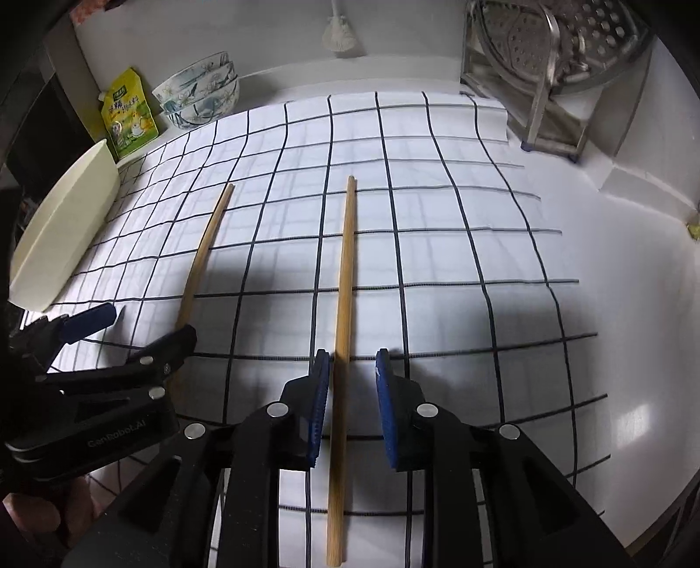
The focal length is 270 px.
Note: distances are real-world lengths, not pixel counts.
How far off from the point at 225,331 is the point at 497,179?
22.2cm

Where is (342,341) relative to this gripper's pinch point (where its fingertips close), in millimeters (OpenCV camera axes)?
(-6, -15, 4)

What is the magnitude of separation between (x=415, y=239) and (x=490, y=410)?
0.106 m

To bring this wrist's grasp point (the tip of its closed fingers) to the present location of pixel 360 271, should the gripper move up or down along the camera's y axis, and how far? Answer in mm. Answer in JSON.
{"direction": "up", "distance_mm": 52}

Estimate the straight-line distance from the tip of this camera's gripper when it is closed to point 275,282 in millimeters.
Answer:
70

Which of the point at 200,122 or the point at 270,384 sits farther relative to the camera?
the point at 200,122

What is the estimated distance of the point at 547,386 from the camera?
10.9 cm

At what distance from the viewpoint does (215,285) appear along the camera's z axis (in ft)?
0.519

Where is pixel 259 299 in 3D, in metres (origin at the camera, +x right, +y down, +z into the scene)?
(-0.054, 0.001, 0.150)

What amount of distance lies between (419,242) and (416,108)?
0.507ft

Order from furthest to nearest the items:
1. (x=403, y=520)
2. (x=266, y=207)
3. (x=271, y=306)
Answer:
1. (x=266, y=207)
2. (x=271, y=306)
3. (x=403, y=520)

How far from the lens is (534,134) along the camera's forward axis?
0.599ft

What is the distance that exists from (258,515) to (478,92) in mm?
436

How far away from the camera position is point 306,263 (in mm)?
158

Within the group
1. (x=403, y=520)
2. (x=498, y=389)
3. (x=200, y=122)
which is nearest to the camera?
(x=403, y=520)

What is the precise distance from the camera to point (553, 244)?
5.69 inches

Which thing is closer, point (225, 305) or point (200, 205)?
point (225, 305)

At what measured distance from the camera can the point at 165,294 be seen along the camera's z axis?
0.527 ft

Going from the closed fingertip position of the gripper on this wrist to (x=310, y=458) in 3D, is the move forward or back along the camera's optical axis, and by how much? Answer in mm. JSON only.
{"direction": "back", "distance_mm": 67}

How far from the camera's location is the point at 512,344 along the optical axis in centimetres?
12.2

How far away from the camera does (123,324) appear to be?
154mm

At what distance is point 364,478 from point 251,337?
0.306 feet

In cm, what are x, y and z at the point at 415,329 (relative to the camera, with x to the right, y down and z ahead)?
(3.2, 1.6, 13.3)

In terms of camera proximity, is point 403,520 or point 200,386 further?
point 200,386

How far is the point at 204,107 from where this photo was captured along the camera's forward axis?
23.8cm

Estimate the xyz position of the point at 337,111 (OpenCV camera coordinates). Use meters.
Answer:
(-0.015, -0.184, 0.218)

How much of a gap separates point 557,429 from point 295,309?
159 mm
